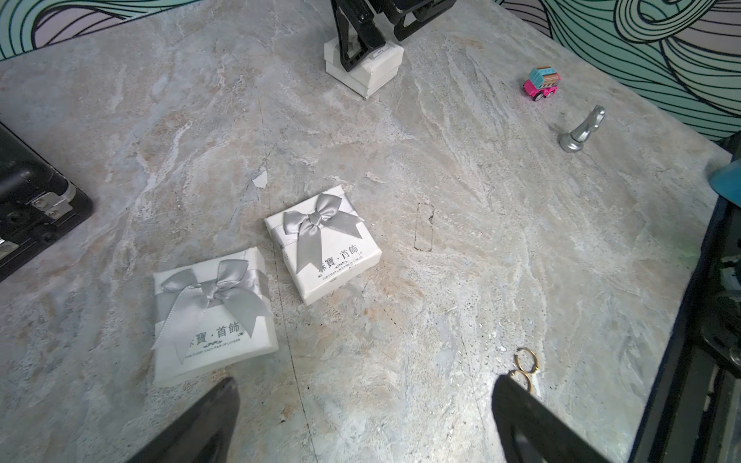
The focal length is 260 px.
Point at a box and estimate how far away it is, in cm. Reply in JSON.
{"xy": [351, 254], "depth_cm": 21.5}
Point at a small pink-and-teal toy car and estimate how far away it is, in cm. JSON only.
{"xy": [541, 84], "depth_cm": 37.0}
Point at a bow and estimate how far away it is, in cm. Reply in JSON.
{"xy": [302, 224], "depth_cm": 21.8}
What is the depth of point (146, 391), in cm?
19.3
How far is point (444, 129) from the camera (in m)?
0.344
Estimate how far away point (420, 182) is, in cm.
30.3
